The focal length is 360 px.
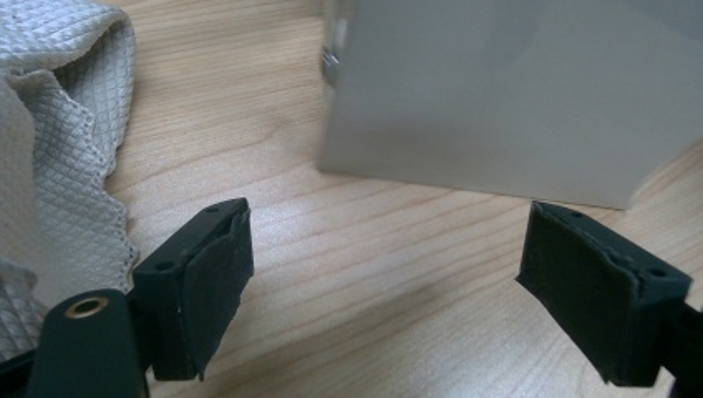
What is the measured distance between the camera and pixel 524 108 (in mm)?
118

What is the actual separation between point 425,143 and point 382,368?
76 millimetres

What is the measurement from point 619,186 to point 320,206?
0.124 m

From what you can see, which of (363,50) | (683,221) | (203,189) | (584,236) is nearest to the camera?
(584,236)

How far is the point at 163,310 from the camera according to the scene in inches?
2.43

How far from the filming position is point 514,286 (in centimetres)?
13.2

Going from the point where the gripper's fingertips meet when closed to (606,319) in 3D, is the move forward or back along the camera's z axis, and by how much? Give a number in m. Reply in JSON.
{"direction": "back", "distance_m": 0.048}

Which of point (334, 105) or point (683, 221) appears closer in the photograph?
point (334, 105)

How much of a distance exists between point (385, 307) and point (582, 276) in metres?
0.062

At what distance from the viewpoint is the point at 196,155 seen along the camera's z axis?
127 millimetres

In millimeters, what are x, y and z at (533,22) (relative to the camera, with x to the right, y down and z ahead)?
(49, -48, 97)

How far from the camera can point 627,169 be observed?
0.464ft

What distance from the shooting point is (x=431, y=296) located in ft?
0.406

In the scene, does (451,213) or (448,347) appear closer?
(448,347)

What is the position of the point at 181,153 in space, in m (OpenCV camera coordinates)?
(-0.060, -0.016, 0.126)

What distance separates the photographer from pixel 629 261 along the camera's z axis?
0.064 metres

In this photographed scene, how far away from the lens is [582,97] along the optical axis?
0.380ft

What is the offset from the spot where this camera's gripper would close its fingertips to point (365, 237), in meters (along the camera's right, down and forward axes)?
(-0.005, 0.006, 0.014)

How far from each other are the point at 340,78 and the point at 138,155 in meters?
0.074

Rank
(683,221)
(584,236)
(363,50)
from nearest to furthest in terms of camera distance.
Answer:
(584,236)
(363,50)
(683,221)

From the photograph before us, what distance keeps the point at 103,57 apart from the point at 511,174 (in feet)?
0.499

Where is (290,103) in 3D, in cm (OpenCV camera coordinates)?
(-2.5, -3.9, 14.6)

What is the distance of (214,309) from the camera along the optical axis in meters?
0.071

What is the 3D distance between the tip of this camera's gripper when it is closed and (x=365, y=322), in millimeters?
32

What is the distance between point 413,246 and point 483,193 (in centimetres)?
4.1

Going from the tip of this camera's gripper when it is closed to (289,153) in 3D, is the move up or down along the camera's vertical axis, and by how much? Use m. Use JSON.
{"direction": "up", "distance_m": 0.025}
